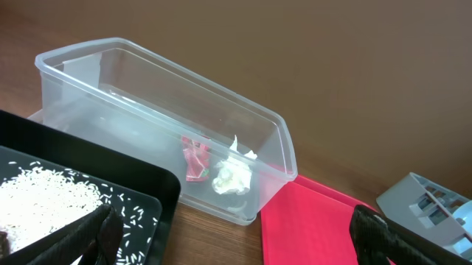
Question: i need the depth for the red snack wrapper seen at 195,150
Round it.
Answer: 0.26 meters

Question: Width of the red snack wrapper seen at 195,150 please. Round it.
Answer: 0.03 meters

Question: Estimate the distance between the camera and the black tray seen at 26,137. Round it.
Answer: 0.25 meters

